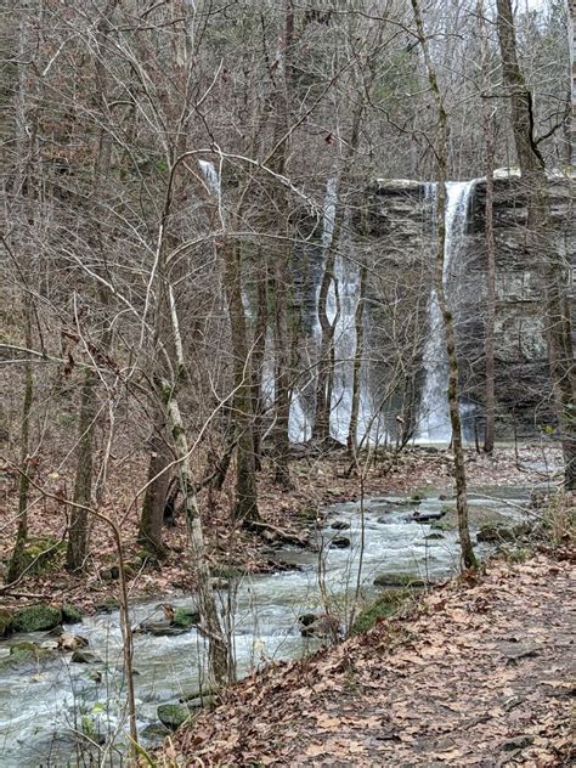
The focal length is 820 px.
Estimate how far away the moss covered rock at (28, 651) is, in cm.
730.9
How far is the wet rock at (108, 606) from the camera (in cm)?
882.8
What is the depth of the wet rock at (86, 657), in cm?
722.3
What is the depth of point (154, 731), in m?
5.711
